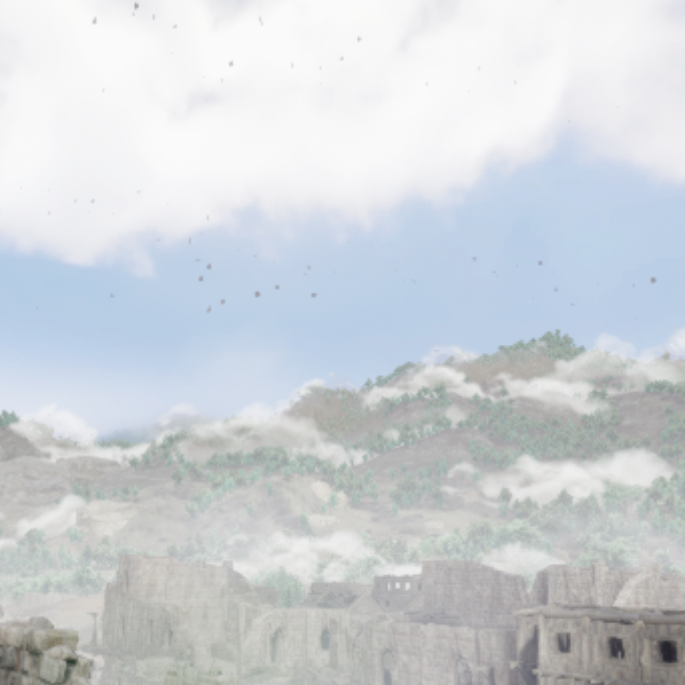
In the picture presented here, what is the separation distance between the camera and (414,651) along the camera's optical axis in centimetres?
4825

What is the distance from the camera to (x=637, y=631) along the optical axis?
1167 inches

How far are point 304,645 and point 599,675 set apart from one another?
157ft

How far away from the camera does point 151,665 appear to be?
6242 centimetres

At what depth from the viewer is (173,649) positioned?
65.5 m

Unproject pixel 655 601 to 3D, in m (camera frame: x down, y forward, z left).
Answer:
(25.99, 65.63, -30.01)

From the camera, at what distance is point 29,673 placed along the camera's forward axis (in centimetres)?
1014

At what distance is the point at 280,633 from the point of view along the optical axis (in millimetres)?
69663

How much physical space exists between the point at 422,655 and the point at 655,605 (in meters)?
30.3

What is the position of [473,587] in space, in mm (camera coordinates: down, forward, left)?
(26486, 68243, -13395)

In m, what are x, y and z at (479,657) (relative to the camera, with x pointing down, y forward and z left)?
(22.60, 44.82, -9.42)

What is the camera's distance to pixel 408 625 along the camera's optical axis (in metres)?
49.3

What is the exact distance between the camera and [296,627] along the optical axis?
231 feet

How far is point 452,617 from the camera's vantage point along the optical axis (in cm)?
6598
